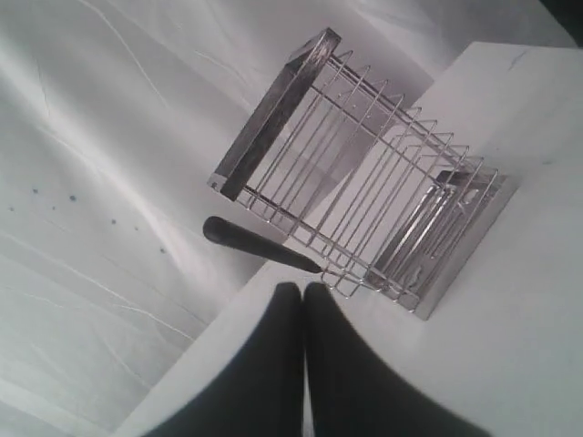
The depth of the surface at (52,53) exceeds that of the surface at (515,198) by 29.5 centimetres.
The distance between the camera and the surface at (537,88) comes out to 48.2 centimetres.
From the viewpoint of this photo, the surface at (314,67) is 34.4 centimetres away.
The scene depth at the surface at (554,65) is 48.9 centimetres.
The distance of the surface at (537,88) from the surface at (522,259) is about 23.0 centimetres.
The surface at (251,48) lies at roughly 71.8 centimetres from the camera.
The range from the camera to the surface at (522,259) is 34.5 centimetres.
